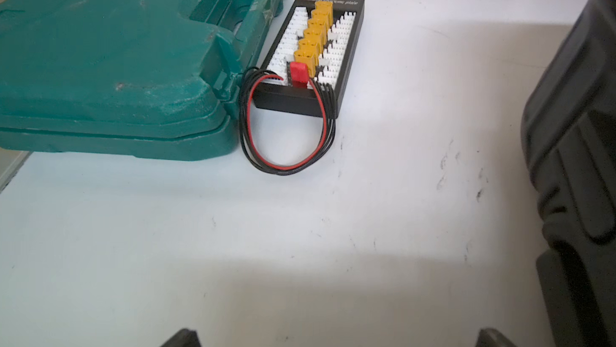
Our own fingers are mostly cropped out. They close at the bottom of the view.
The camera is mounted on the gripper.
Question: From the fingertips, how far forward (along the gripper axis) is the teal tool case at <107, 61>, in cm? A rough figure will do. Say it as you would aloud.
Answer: eleven centimetres

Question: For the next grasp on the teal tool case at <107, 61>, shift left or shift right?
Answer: left

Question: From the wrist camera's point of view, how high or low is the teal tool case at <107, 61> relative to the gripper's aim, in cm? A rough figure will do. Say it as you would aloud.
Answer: seven centimetres up

